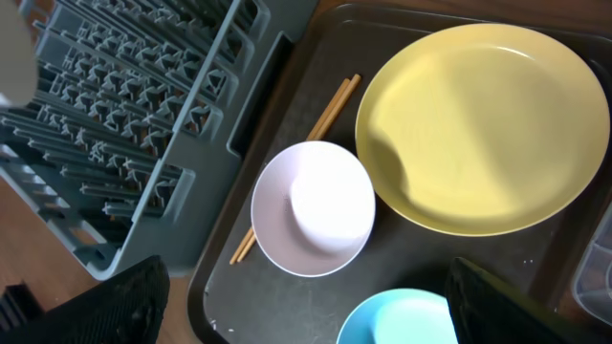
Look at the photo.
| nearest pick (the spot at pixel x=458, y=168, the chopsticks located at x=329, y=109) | spot at pixel x=458, y=168 |
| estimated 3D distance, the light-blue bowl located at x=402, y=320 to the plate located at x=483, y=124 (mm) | 183 |
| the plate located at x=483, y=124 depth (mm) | 268 |
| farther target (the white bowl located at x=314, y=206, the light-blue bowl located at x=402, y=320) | white bowl |
